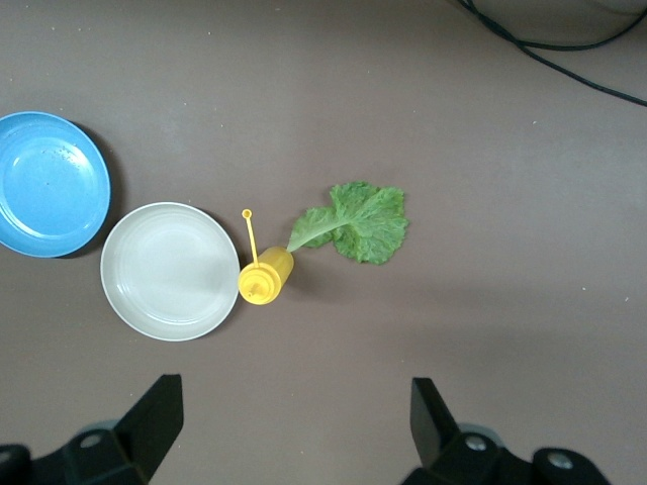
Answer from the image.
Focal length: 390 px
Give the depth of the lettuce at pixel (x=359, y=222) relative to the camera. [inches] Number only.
21.1

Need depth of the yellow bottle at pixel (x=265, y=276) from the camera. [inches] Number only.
16.5

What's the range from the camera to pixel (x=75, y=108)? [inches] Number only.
21.4

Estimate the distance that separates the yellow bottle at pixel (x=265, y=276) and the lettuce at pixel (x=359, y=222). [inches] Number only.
6.9

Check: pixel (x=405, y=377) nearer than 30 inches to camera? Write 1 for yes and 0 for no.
1

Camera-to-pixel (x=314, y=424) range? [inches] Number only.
23.6

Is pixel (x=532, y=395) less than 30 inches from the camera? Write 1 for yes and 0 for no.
1

